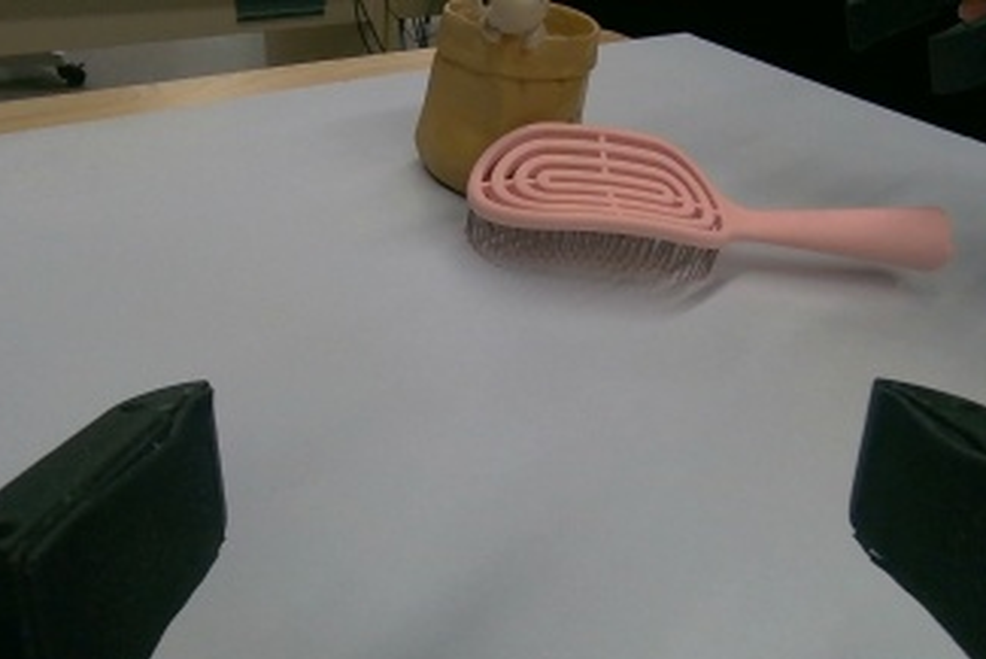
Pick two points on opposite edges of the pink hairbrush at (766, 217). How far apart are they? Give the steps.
True size ≈ 22.2 cm
Edges: (468, 184), (950, 238)
Size in the image = √((950 − 468)² + (238 − 184)²) = 485 px
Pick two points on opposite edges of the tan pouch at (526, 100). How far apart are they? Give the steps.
True size ≈ 7.7 cm
Edges: (427, 79), (582, 113)
Size in the image = √((582 − 427)² + (113 − 79)²) = 159 px
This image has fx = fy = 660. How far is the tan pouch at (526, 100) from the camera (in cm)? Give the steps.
Distance from the camera = focal length × true size ÷ size in the image = 660 × 7.7 ÷ 159 = 32.0 cm
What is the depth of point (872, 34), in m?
0.33
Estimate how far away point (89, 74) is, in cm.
188.1
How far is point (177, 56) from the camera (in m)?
2.01
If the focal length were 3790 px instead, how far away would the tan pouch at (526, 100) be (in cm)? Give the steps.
Distance from the camera = focal length × true size ÷ size in the image = 3790 × 7.7 ÷ 159 = 183.5 cm
